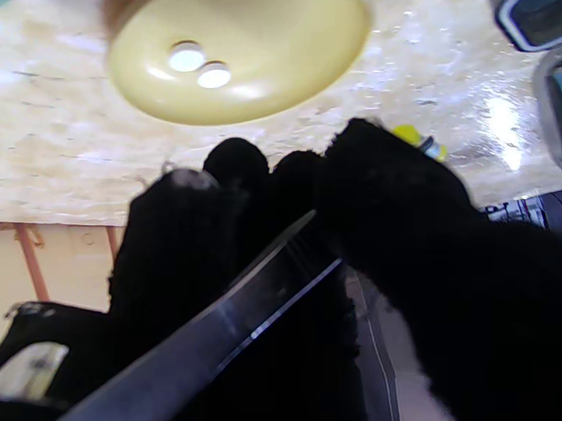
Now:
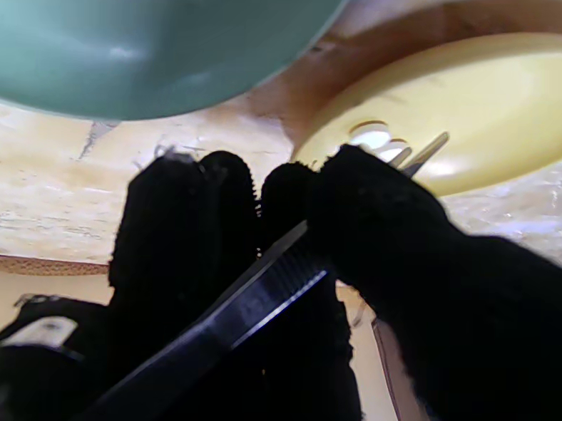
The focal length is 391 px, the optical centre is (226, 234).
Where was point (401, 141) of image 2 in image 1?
[220, 63]
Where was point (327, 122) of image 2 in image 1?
[122, 34]
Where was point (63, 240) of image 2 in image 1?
out of view
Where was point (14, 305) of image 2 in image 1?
out of view
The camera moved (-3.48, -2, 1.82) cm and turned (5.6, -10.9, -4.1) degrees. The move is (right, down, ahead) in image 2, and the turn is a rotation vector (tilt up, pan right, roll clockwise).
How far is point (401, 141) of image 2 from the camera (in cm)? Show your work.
Same point in image 1: (220, 63)
Lens distortion: small
With the camera's turn undone = (220, 63) rotated by (-5.6, 10.9, 4.1) degrees = (305, 107)
Disparity in x = 305 - 401 = -96 px
Pixels from centre = 305 - 226 = 79 px
Depth = (focal length × move right - pixels from centre × move ahead) / disparity = (391 × (-3.48) - 79 × 1.82) / (-96) = (-1360.68 - 143.78) / (-96) = -1504.46 / (-96) = 15.7 cm
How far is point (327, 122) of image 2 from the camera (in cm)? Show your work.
Same point in image 1: (122, 34)
Lens distortion: small
With the camera's turn undone = (122, 34) rotated by (-5.6, 10.9, 4.1) degrees = (214, 81)
Disparity in x = 214 - 327 = -113 px
Pixels from centre = 214 - 226 = -12 px
Depth = (focal length × move right - pixels from centre × move ahead) / disparity = (391 × (-3.48) - (-12) × 1.82) / (-113) = (-1360.68 - (-21.84)) / (-113) = -1338.84 / (-113) = 11.8 cm
